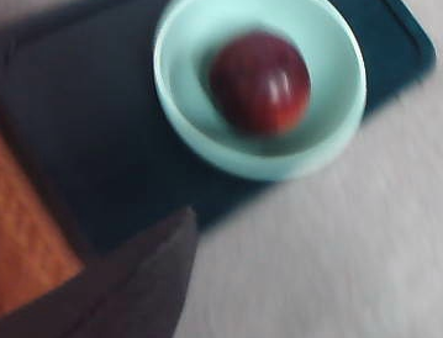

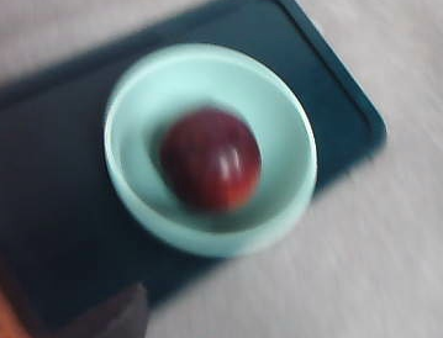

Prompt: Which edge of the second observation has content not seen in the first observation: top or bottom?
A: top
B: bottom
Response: A

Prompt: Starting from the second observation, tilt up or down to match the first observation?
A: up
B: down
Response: B

